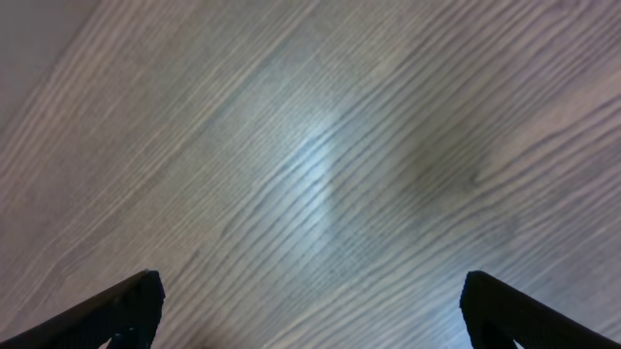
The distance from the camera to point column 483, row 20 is 253mm.
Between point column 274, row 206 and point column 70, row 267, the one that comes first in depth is point column 274, row 206.
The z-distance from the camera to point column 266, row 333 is 319mm.
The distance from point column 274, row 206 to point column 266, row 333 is 133mm.
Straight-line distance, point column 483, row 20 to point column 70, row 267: 487mm.
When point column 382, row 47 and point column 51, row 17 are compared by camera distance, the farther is point column 51, row 17.
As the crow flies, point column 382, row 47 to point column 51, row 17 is 338mm.
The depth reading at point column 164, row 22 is 305mm.
